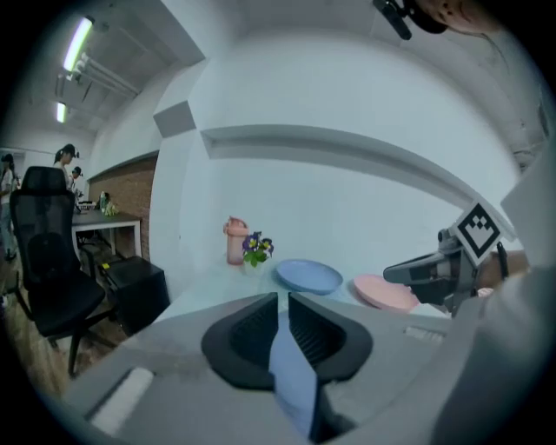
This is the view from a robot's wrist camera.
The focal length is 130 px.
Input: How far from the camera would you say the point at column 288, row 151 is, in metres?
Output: 0.759 m
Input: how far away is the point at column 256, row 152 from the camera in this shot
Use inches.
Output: 31.0 in
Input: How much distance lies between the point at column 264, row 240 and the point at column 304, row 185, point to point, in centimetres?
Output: 49.5 cm
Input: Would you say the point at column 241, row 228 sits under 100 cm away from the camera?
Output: yes
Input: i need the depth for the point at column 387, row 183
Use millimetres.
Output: 682 mm
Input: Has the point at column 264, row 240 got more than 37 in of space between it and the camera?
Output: no
